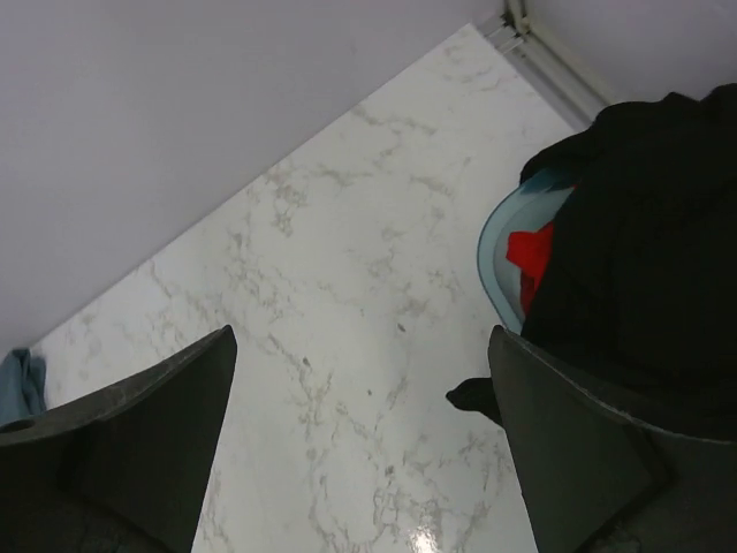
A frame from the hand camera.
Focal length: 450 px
> does the black shirt at 646,254 fall within 23 in of gripper tips
Yes.
